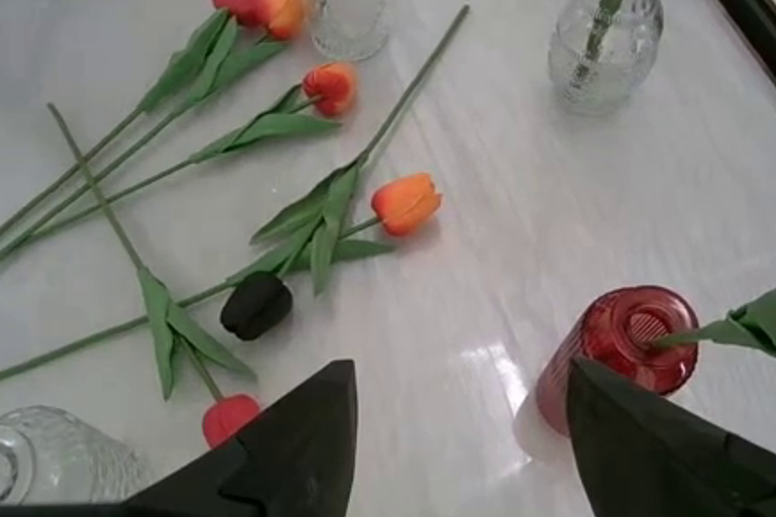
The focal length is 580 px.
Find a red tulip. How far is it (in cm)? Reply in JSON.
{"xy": [225, 412], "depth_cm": 32.5}
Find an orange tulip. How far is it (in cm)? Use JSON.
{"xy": [407, 198], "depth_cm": 37.4}
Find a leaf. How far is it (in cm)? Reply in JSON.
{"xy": [157, 300], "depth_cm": 36.8}
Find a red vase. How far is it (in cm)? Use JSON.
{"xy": [644, 312], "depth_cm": 24.1}
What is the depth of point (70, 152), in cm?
43.8
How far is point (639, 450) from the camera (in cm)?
7.8
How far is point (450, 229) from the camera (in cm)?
39.9
